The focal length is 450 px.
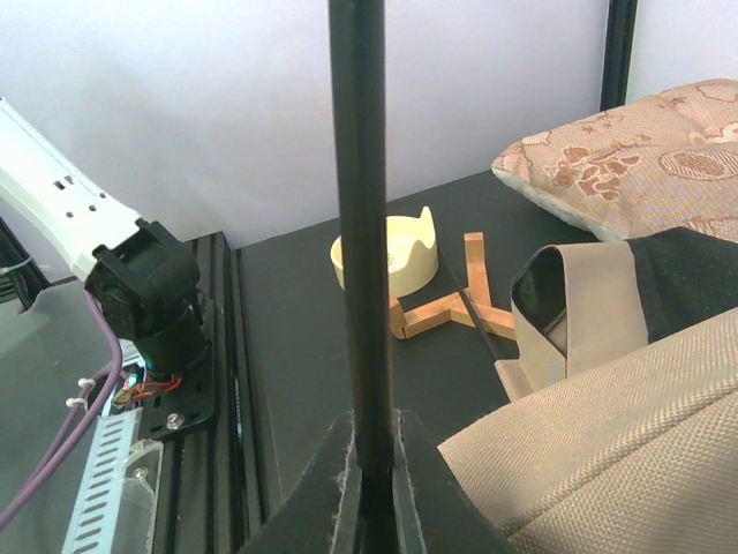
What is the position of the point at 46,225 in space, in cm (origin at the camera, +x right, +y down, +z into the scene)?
(-26.5, -4.4, 37.2)

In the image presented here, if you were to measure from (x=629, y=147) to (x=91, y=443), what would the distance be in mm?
628

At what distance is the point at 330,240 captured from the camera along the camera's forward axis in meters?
0.648

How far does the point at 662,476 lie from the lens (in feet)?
0.260

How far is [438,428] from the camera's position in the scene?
358mm

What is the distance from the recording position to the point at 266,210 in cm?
74.2

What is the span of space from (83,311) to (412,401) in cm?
48.5

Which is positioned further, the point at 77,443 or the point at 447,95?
the point at 447,95

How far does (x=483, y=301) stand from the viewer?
1.487 ft

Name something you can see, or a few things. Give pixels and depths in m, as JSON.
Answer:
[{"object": "pole", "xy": [360, 231], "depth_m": 0.058}]

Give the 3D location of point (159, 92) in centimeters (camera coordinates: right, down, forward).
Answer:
(-28.2, -25.6, 61.7)

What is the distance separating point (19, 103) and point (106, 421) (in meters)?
0.441

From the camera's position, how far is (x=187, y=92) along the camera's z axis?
2.055 feet

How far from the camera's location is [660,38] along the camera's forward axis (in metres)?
0.698

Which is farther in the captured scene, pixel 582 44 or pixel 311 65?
pixel 582 44

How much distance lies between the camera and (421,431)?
82 millimetres

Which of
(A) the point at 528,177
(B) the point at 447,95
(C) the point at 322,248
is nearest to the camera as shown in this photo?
(A) the point at 528,177

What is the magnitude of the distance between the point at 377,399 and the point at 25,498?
0.446m
